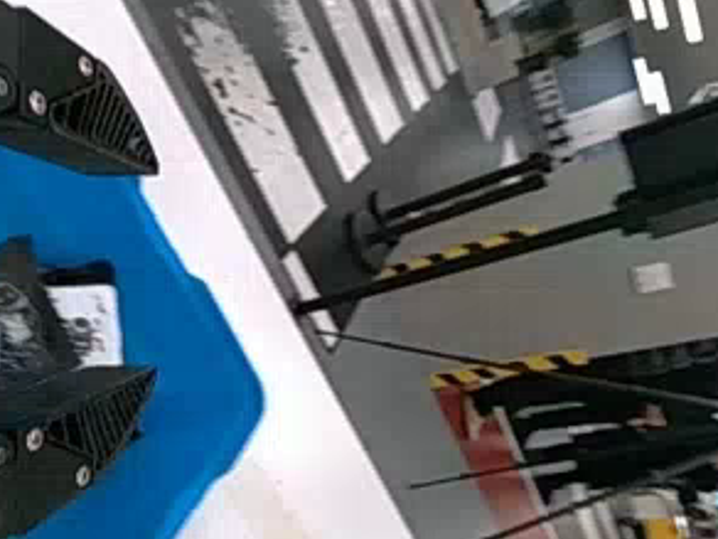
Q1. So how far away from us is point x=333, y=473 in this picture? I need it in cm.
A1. around 61 cm

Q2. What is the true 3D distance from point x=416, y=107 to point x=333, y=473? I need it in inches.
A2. around 154 in

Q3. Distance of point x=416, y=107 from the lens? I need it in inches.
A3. around 165 in

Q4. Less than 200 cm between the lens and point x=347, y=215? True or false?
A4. false

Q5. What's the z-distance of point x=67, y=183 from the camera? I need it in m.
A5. around 0.36 m

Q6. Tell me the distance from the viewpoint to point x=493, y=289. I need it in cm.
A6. around 256 cm

